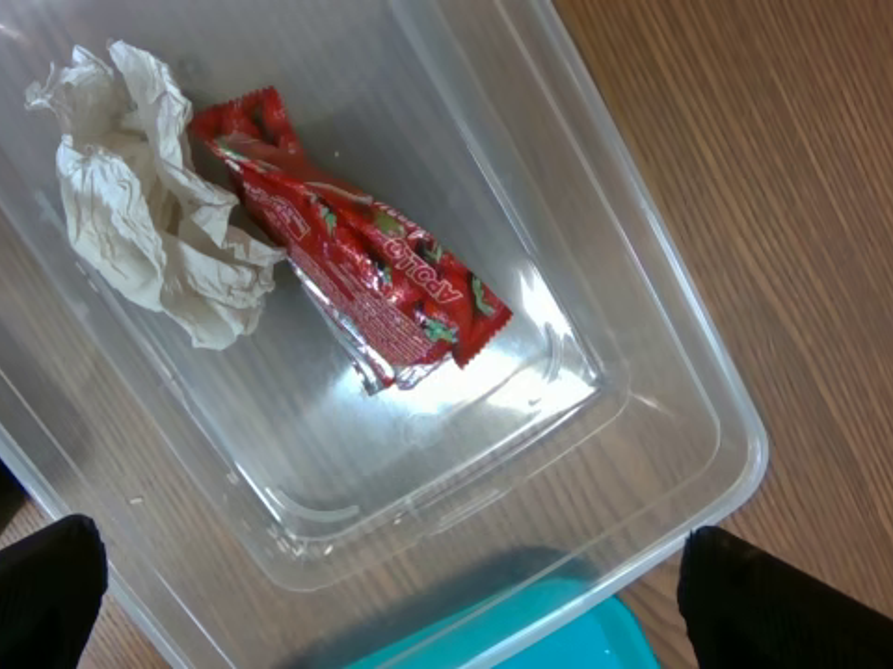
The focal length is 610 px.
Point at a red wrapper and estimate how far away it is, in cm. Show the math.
Position in the image: (415, 314)
Endpoints: (202, 114), (447, 358)
Apparent span = sqrt((447 - 202)**2 + (358 - 114)**2) = 346 px
True span ~ 12.9 cm
Depth = focal length * true span / apparent span = 610 * 12.9 / 346 = 22.7 cm
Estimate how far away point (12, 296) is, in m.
0.261
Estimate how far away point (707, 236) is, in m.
0.274
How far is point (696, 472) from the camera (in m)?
0.295
